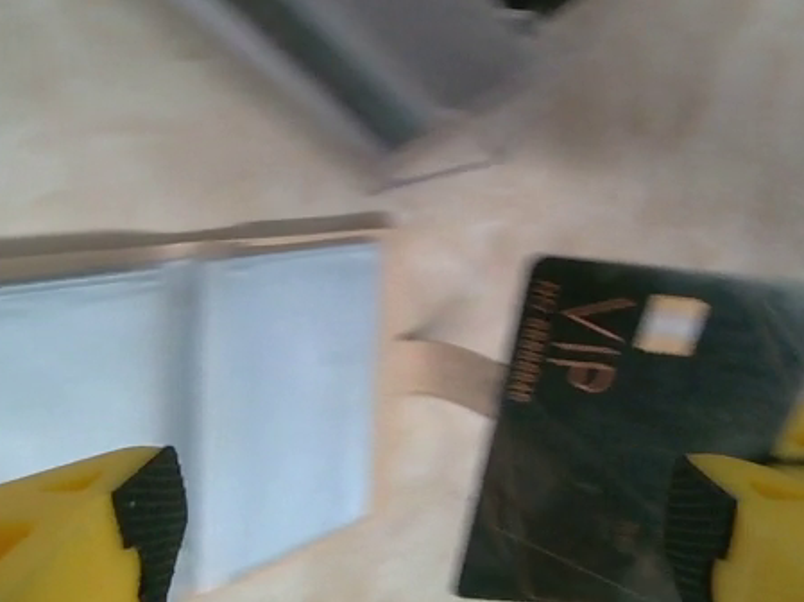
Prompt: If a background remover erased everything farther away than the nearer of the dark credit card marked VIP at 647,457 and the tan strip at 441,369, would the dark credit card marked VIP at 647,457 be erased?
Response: no

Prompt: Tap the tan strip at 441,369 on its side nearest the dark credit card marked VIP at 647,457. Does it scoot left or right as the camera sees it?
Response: left

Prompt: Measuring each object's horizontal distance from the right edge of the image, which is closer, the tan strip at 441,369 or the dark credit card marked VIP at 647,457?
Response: the dark credit card marked VIP

